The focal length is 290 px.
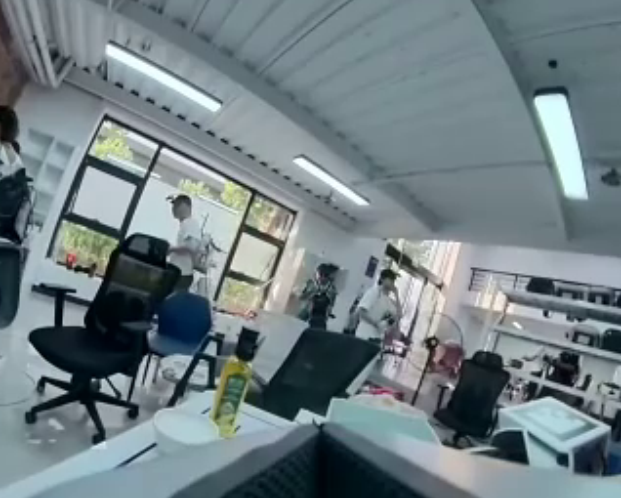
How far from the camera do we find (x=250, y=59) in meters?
2.49

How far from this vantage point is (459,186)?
3293 mm

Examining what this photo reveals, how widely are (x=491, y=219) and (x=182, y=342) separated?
400.0cm

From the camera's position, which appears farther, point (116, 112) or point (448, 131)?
point (116, 112)

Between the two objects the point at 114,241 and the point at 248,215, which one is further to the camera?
the point at 248,215

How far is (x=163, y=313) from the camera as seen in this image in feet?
6.90

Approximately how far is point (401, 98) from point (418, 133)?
1.612ft

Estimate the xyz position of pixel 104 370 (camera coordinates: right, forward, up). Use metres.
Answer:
(-1.024, 1.212, -0.572)

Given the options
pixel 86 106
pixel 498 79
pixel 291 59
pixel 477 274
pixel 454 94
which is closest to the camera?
pixel 498 79

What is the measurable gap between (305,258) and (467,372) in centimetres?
278.9

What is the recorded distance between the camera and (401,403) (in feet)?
9.38

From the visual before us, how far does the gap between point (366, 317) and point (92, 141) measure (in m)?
4.15

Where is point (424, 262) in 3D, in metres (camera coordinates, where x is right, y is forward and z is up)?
(1.813, 4.506, -0.196)

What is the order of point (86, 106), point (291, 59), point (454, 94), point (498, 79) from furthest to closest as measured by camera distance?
point (86, 106)
point (291, 59)
point (454, 94)
point (498, 79)

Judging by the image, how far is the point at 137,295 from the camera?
1630 mm

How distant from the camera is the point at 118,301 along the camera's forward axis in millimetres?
1601

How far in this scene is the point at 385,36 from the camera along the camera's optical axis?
1.83 metres

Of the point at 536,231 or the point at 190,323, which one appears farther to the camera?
the point at 536,231

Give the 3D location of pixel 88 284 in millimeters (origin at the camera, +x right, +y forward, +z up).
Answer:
(-2938, 3383, -399)

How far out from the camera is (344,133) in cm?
321.1

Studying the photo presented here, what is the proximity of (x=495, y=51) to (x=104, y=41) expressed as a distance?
3569mm

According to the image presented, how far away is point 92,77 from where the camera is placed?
3108mm

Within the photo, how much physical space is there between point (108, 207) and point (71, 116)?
4.252 ft
